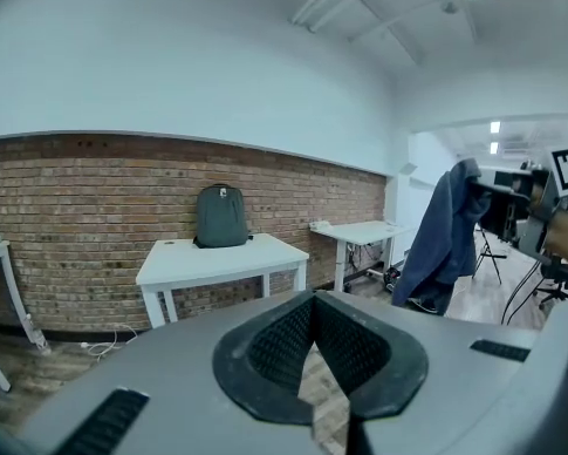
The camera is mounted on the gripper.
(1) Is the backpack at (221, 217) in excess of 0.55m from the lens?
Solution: yes
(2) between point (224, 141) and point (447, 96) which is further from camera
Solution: Farther: point (447, 96)
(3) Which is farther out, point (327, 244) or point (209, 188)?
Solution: It's point (327, 244).
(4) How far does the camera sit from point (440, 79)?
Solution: Point (440, 79) sits about 1.28m away.
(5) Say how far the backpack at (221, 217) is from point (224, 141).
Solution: Approximately 0.51m.
